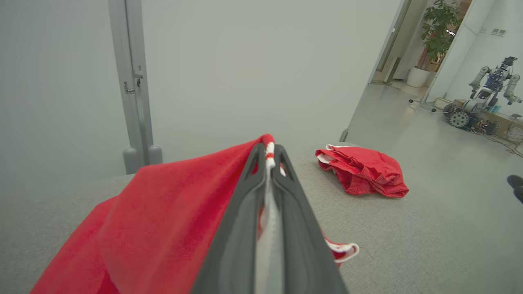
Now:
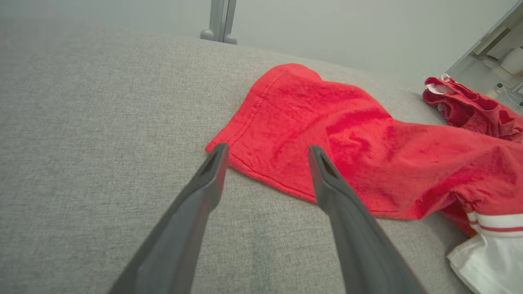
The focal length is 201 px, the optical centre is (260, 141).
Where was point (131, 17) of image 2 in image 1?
[51, 156]
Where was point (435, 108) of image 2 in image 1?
[331, 172]
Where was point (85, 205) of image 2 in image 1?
out of view
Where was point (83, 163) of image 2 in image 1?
out of view
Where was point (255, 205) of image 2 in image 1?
out of view
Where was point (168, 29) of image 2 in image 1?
[90, 156]
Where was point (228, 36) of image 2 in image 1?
[151, 147]
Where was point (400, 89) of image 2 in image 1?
[298, 164]
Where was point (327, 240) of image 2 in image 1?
out of view
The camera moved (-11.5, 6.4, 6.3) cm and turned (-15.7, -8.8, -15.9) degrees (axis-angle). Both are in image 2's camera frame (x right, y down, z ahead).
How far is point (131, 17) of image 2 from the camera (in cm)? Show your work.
Match in image 1: (51, 156)
Lens distortion: too large to triangulate
Depth: about 48.1 cm
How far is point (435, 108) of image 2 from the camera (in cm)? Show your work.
Match in image 1: (331, 172)
Lens distortion: too large to triangulate
Depth: about 37.6 cm
